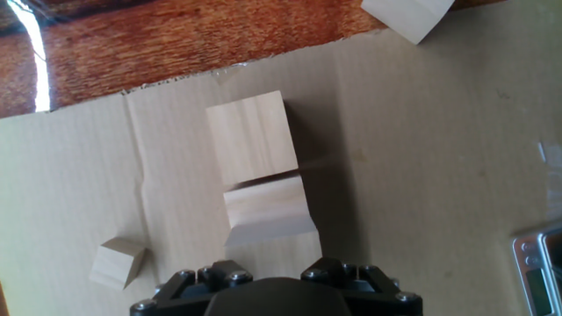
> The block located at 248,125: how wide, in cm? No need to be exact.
6 centimetres
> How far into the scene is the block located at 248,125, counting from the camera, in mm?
294 millimetres
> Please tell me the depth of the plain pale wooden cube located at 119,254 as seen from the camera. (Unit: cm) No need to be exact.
33 centimetres
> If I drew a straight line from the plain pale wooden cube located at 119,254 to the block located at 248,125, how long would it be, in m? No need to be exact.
0.15 metres
